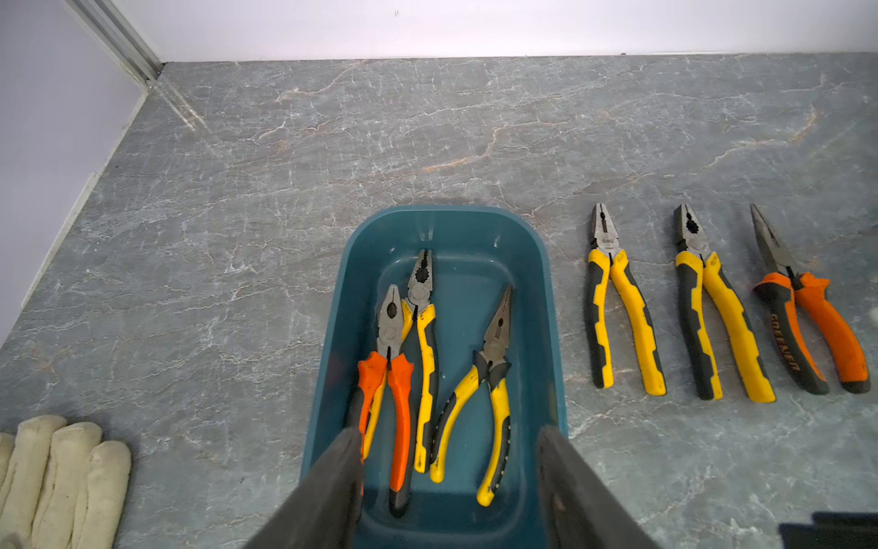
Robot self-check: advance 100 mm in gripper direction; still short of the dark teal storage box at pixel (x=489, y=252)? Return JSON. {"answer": true}
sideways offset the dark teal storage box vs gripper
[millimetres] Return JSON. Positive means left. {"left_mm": -46}
